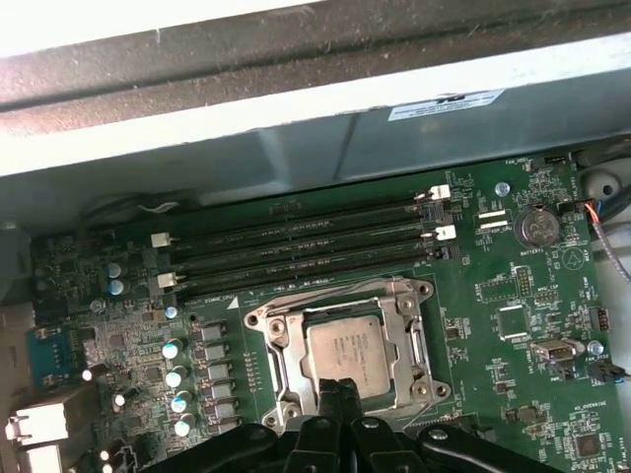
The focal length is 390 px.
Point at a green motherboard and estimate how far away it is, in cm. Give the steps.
Position in the image: (184, 304)
Edge pixels: (40, 388), (603, 309)
Apparent size = sqrt((603 - 40)**2 + (388 - 309)**2) = 569 px
True size ~ 30.1 cm
Depth = focal length * true size / apparent size = 390 * 30.1 / 569 = 20.6 cm
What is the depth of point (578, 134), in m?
0.193
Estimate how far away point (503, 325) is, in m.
0.212
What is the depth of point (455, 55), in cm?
6.3
